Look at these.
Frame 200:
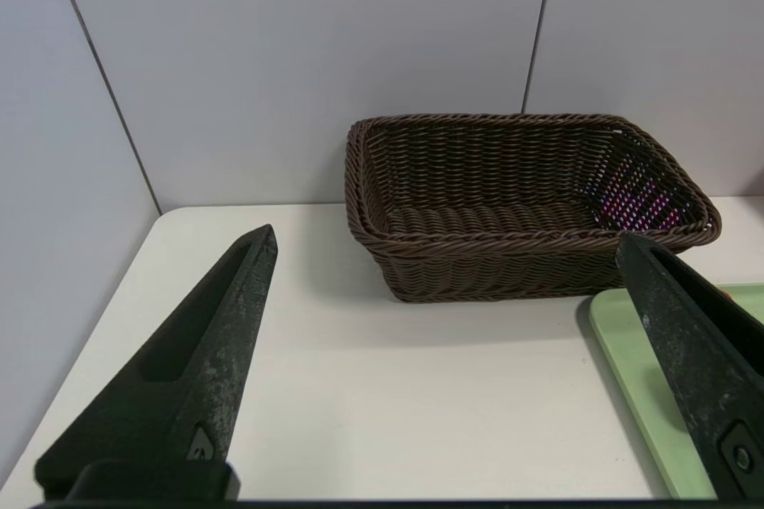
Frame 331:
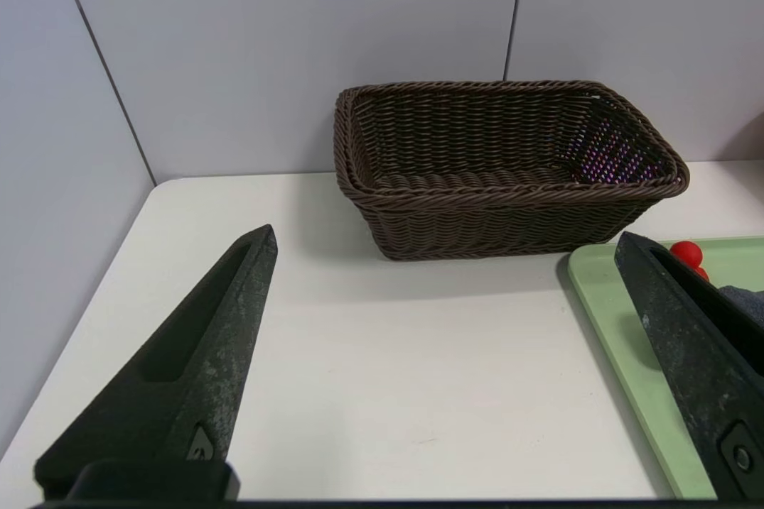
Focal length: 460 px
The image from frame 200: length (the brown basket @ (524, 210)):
0.294 m
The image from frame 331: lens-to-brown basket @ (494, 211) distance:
0.371 m
